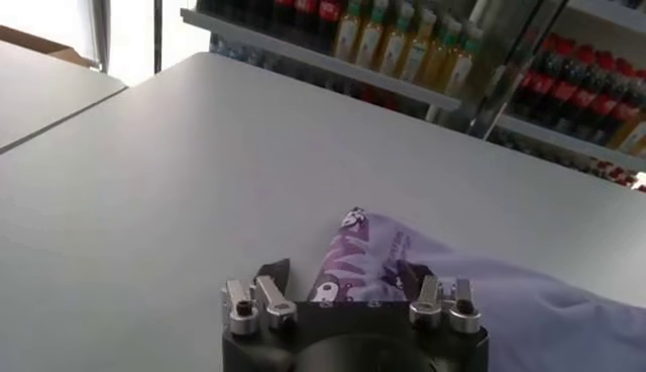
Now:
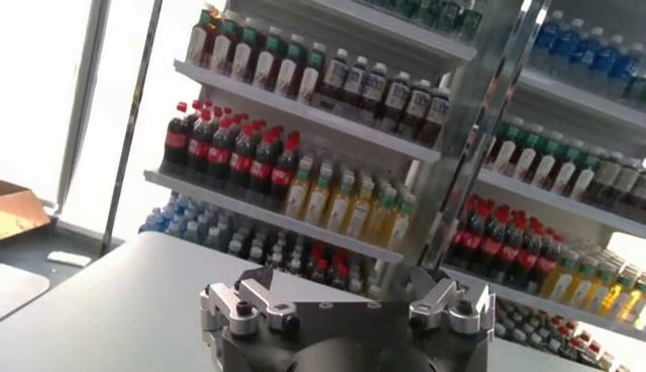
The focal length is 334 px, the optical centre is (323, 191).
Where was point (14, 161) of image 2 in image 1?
[47, 15]
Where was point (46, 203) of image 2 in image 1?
[91, 63]
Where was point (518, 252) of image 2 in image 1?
[595, 97]
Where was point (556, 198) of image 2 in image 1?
out of view
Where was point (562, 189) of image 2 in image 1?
out of view
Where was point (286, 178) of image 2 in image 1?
[335, 12]
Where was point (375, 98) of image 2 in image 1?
out of view
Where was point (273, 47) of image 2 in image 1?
out of view
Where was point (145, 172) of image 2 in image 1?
[182, 11]
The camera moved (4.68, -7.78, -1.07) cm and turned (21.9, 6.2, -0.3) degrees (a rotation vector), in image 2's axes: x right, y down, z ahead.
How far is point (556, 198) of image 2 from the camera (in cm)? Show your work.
In image 1: out of view, so can't triangulate
Estimated depth ≈ 112.6 cm
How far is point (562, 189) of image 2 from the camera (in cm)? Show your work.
In image 1: out of view, so can't triangulate
Estimated depth ≈ 114.4 cm
